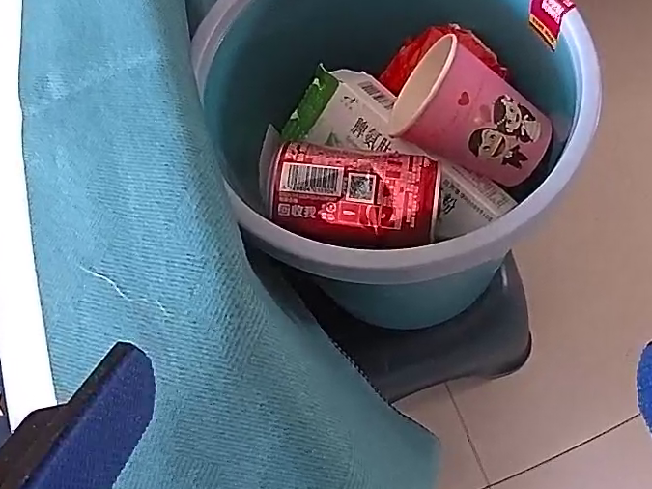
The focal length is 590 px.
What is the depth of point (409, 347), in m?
0.537
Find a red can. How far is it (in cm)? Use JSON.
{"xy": [357, 191], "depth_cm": 32.1}
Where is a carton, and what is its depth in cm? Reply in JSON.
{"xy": [353, 114], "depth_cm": 39.3}
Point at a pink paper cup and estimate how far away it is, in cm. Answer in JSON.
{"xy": [473, 124], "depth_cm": 34.1}
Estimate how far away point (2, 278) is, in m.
0.219
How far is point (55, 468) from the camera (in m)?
0.071
